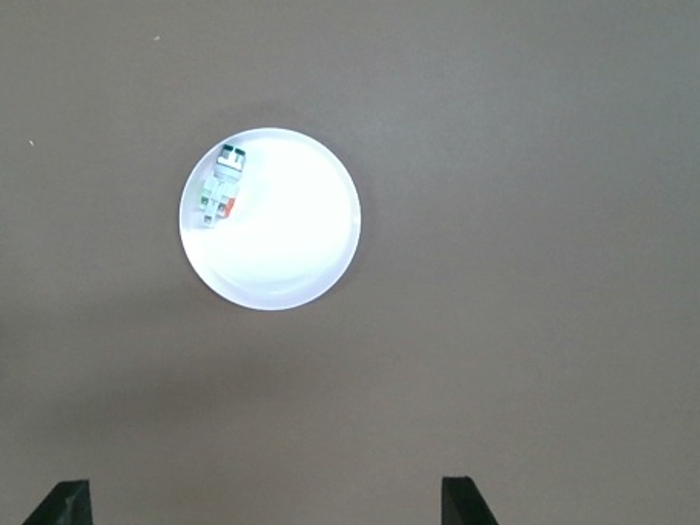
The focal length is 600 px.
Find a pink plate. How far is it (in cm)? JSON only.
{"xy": [287, 234], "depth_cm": 61.8}
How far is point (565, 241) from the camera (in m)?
0.627
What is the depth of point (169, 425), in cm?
64.6
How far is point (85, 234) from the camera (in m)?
0.619
